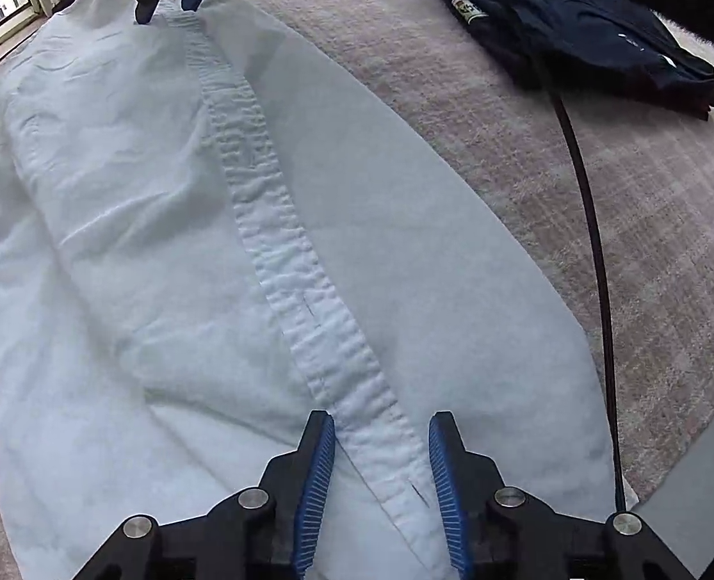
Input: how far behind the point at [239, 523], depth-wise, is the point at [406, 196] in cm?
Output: Roughly 8.5 cm.
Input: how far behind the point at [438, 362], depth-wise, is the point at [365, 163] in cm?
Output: Roughly 3.4 cm.
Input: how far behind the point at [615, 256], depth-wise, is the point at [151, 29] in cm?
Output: Roughly 3.8 cm.
